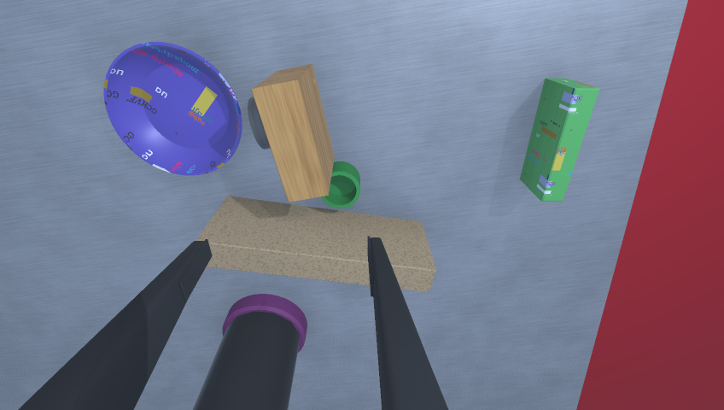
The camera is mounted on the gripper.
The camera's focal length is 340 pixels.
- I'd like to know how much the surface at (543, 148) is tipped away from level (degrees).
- 90°
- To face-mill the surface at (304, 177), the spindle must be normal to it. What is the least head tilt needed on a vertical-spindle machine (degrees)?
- 0°
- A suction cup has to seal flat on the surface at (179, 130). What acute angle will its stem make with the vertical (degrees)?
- 0°
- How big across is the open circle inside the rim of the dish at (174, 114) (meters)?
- 0.09 m
